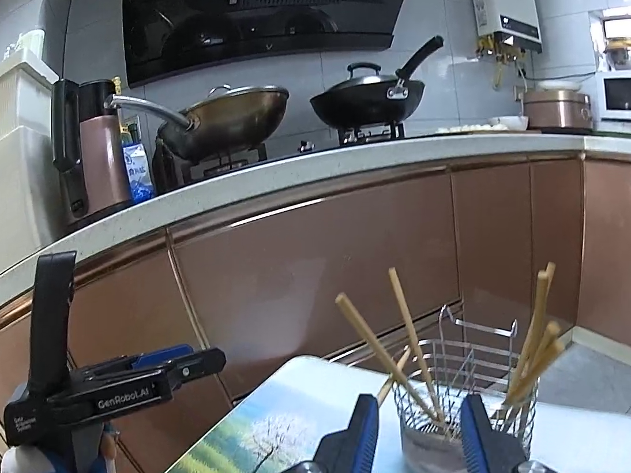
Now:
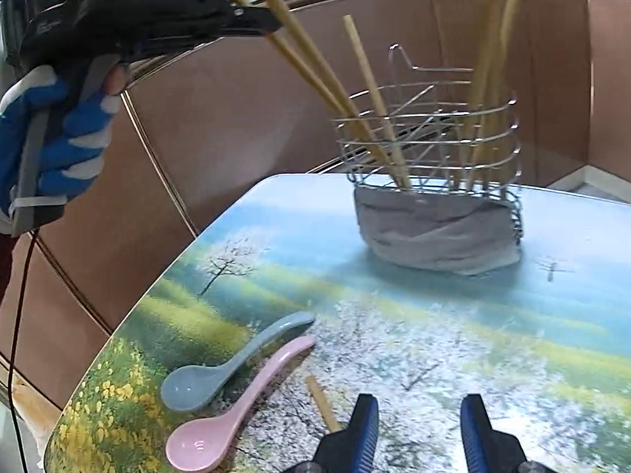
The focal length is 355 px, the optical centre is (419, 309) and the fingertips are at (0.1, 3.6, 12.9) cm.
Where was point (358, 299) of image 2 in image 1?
out of view
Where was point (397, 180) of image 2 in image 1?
[442, 430]
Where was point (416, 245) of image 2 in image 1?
out of view
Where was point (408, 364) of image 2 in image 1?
out of view
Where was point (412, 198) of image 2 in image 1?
[451, 443]
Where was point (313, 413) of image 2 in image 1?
out of view
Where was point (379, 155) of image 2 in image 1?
[426, 411]
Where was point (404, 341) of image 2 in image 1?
out of view
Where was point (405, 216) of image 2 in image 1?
[445, 456]
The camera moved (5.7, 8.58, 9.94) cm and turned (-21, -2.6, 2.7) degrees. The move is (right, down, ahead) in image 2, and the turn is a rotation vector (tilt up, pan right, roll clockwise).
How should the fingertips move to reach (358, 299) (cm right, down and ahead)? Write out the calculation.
Same point in image 1: out of view, so can't triangulate
Depth by eye: about 29.6 cm
Right of the camera = (x - centre x) * depth / focal length = (358 - 419) * 29.6 / 355 = -5.1 cm
Down from the camera = (y - centre y) * depth / focal length = (299 - 309) * 29.6 / 355 = -0.8 cm
Offset = (right, down, depth) - fingertips = (-5.1, -0.8, 29.6) - (0.1, 3.6, 12.9) = (-5.2, -4.4, 16.7) cm
Between the fingers? no
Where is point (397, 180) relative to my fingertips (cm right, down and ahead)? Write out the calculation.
Same point in image 1: (442, 430)
Lens distortion: too large to triangulate
Depth by eye: about 25.1 cm
Right of the camera: about -1.7 cm
Down from the camera: about -9.6 cm
Offset = (right, down, depth) - fingertips = (-1.7, -9.6, 25.1) - (0.1, 3.6, 12.9) = (-1.8, -13.2, 12.2) cm
Between the fingers? no
